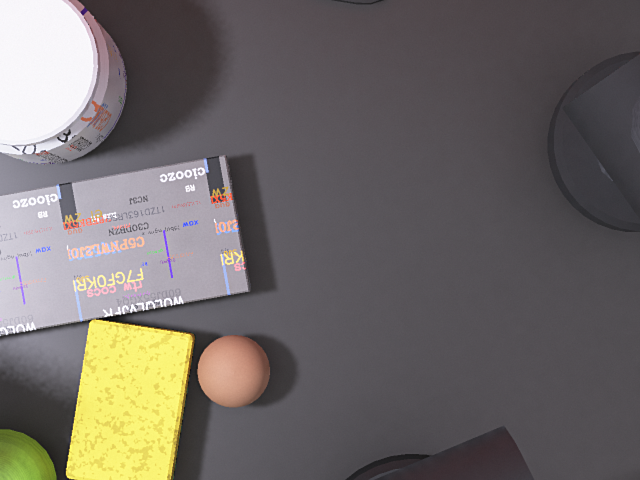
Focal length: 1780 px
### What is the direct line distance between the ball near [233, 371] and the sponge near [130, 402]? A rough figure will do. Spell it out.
Six centimetres

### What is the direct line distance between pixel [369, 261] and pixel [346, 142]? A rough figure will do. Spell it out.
Seven centimetres

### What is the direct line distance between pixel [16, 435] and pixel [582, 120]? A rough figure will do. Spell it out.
Thirty-five centimetres

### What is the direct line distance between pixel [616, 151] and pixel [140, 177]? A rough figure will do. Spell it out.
Twenty-six centimetres

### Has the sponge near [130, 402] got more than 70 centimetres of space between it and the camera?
Yep

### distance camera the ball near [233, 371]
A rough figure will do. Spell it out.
Ninety-six centimetres

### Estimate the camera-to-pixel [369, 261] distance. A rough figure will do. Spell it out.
One hundred centimetres

